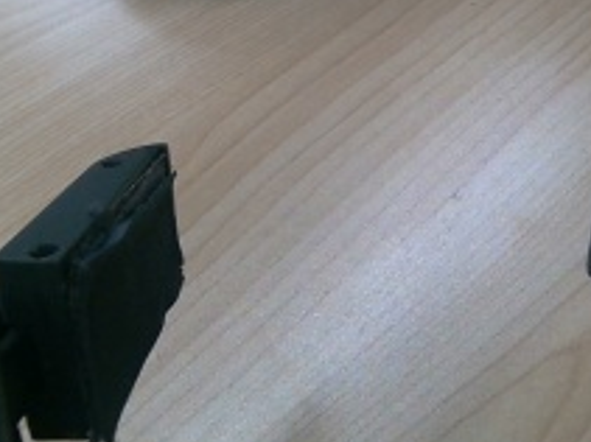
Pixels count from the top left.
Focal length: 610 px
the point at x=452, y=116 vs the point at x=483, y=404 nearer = the point at x=483, y=404
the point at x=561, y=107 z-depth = 19.3 cm
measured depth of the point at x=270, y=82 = 21.4 cm
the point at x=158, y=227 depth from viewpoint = 10.0 cm
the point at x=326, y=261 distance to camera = 17.9 cm
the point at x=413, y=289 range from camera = 17.1 cm
